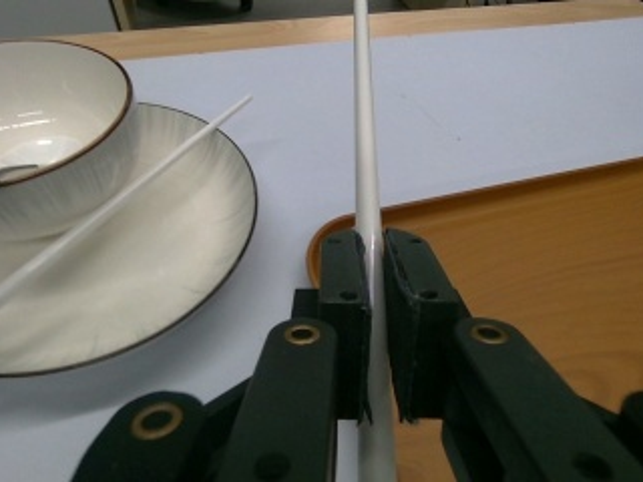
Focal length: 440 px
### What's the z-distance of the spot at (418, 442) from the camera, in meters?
Approximately 0.184 meters.

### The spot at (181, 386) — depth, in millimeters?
Its depth is about 195 millimeters.

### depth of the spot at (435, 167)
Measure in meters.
I'd say 0.302 meters.

